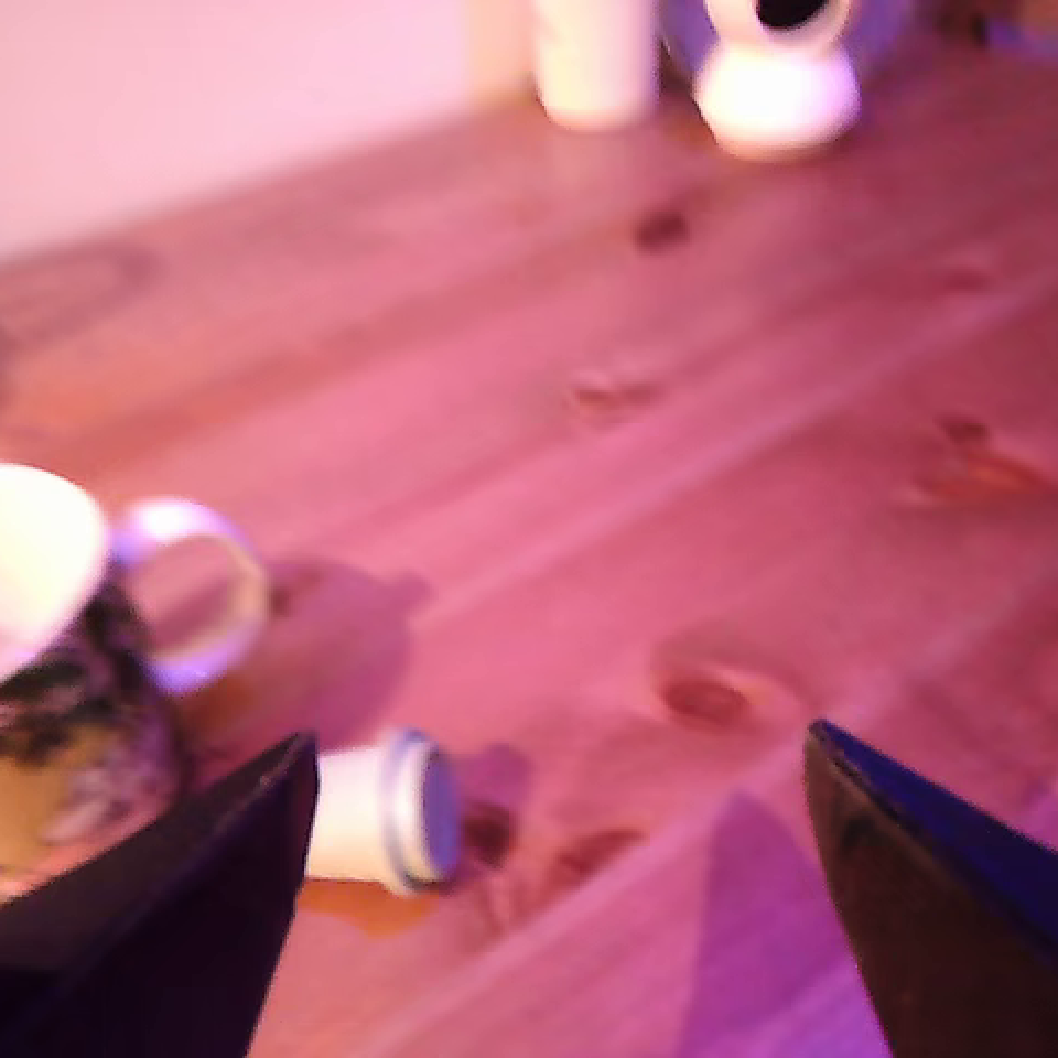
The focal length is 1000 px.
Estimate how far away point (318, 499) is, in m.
0.35
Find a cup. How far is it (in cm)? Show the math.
Location: (389, 803)
Edges: (380, 883), (397, 729)
Span in the image = sqrt((397 - 380)^2 + (883 - 729)^2) = 155 px
Actual span ≈ 3.3 cm
Distance = focal length * actual span / span in the image = 1000 * 3.3 / 155 = 21.3 cm
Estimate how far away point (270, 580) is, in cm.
32.0
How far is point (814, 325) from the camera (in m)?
0.40
